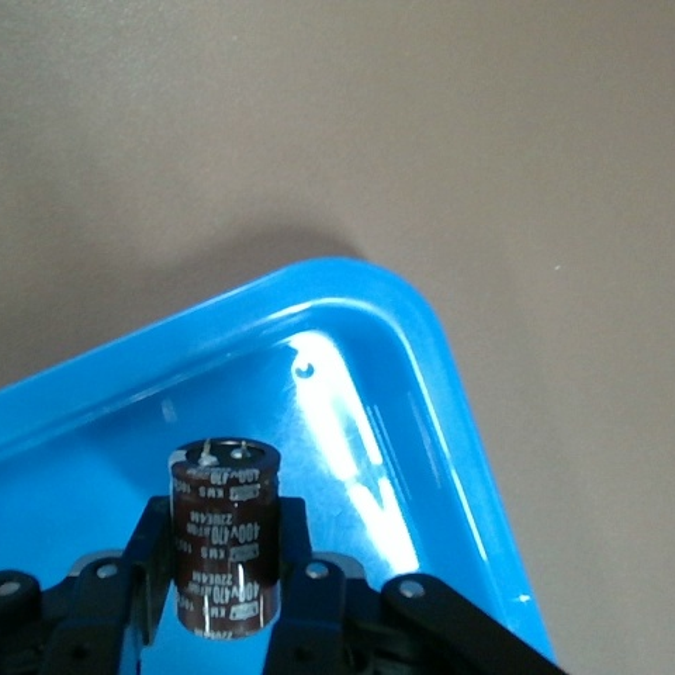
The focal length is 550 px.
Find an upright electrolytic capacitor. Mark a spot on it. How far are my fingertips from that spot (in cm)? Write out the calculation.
Where the fingertips would meet: at (224, 549), depth: about 16.4 cm
Upright electrolytic capacitor: at (225, 518), depth: about 13.6 cm
Forward = object depth - fingertip depth = 13.6 - 16.4 = -2.8 cm
Right of the fingertips: about 0.2 cm
Down from the fingertips: about -1.8 cm
Total distance = sqrt(forward^2 + right^2 + down^2) = sqrt((-2.8)^2 + 0.2^2 + (-1.8)^2) = 3.3 cm
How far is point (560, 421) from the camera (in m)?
0.198
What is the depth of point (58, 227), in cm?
16.7
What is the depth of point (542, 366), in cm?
19.4
